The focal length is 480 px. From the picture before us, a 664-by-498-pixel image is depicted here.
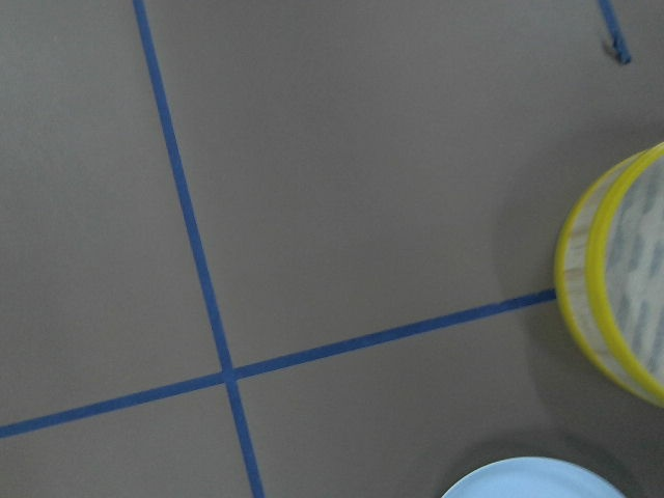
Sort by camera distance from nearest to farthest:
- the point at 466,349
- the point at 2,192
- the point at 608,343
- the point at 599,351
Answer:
1. the point at 608,343
2. the point at 599,351
3. the point at 466,349
4. the point at 2,192

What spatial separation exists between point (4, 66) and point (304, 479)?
17.91 inches

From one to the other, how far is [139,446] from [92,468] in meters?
0.044

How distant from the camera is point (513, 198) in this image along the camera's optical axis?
15.99 inches

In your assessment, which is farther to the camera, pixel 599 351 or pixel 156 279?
pixel 156 279

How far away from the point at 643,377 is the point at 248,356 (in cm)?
29.4

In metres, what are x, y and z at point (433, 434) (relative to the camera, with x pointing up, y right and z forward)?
(-0.149, 0.082, 0.395)

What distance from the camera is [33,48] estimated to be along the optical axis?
0.440 metres

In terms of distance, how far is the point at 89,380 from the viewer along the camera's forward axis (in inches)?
16.22

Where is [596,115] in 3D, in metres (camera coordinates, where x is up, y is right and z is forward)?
(0.115, 0.223, 0.407)

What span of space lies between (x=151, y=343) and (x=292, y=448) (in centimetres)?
14.8

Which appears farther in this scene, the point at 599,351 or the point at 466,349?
the point at 466,349

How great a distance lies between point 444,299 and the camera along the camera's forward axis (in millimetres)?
403

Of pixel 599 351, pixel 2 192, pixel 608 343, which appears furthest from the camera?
pixel 2 192

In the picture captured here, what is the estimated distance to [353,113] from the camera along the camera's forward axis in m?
0.419

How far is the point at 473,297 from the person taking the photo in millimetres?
402

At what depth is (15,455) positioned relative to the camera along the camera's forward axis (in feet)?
1.343

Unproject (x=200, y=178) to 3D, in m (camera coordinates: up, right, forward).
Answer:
(0.064, -0.115, 0.422)

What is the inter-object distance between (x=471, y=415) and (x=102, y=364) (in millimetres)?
313

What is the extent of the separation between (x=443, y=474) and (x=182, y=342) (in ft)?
0.794

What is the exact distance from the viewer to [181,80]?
1.408 feet

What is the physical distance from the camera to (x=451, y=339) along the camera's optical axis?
1.313 ft
